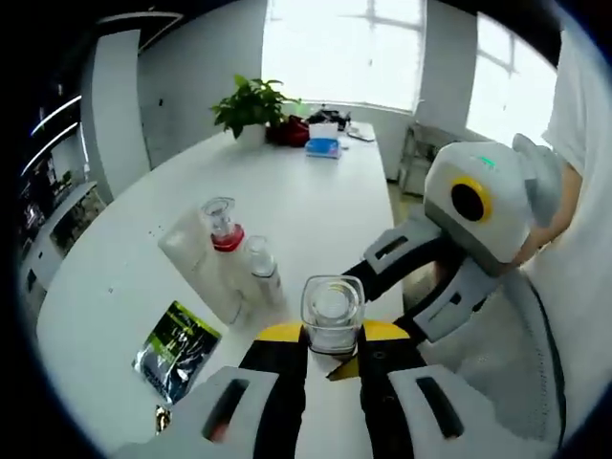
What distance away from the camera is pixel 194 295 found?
0.28 meters

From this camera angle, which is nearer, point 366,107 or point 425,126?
point 425,126

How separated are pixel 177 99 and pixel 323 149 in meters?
2.59

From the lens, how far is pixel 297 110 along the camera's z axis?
1181 mm

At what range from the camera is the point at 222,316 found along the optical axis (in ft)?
0.69

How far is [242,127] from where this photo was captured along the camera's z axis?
711mm

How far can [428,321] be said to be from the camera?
0.10 metres

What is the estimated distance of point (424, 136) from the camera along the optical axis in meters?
1.64

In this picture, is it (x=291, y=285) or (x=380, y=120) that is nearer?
(x=291, y=285)

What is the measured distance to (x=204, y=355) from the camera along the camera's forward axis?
0.683ft

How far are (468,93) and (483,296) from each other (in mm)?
2456

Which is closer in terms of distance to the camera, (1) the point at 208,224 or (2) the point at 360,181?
(1) the point at 208,224

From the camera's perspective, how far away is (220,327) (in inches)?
9.70

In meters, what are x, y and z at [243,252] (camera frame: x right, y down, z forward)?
(-0.093, 0.019, 0.215)

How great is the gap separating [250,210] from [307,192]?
163 millimetres

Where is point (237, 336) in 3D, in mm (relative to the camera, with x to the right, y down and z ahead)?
(-125, 142, 241)

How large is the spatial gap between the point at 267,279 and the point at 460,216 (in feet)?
0.68

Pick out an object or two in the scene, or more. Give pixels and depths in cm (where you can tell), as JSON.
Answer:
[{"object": "green sachet", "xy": [177, 346], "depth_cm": 20.5}, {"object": "clear square cap", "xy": [331, 308]}, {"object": "blue box", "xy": [323, 146], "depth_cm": 72.8}, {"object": "white tube", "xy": [196, 263], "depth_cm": 15.6}, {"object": "white table", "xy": [316, 214], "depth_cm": 46.3}, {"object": "red collar", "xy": [229, 243], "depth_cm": 20.4}]
